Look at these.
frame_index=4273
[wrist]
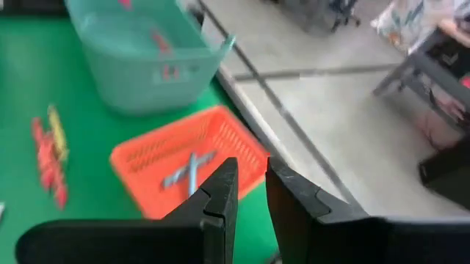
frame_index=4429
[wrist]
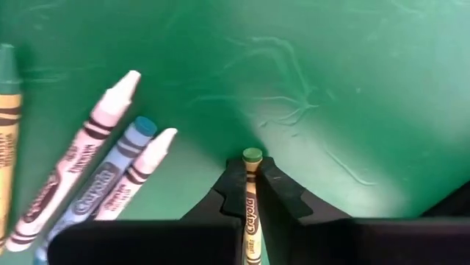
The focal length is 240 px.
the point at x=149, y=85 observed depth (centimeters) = 8
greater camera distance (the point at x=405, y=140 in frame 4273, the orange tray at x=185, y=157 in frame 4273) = point at x=405, y=140 in frame 4273
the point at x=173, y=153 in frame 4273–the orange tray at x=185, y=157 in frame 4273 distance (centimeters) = 2
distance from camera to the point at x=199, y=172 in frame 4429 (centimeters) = 11
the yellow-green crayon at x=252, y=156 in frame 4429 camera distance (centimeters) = 10
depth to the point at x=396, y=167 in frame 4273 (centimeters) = 190
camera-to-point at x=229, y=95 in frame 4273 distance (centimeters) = 43
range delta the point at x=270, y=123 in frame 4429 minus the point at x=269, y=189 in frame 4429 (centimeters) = 2
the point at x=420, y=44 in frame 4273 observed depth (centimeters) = 230
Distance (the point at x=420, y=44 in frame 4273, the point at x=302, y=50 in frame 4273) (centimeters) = 112
